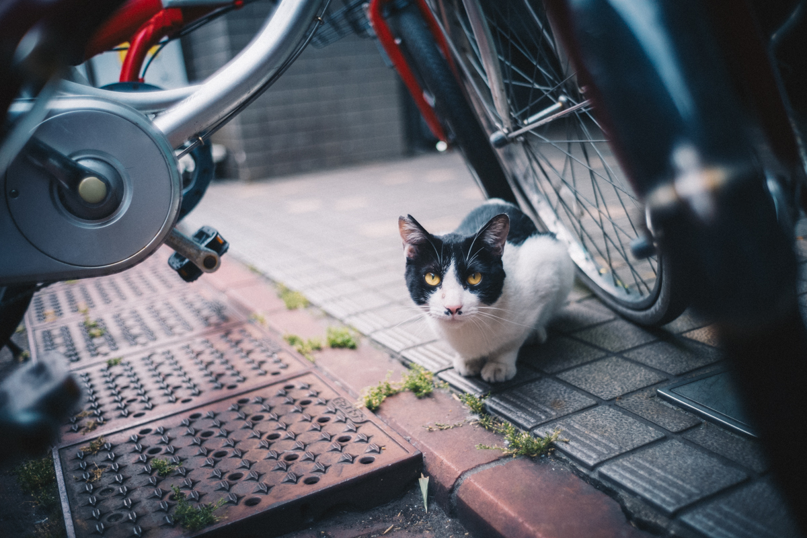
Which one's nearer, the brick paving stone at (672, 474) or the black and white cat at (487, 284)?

The brick paving stone.

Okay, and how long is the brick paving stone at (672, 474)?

17.3 centimeters.

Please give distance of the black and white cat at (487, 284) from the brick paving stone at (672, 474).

35.7 centimeters.

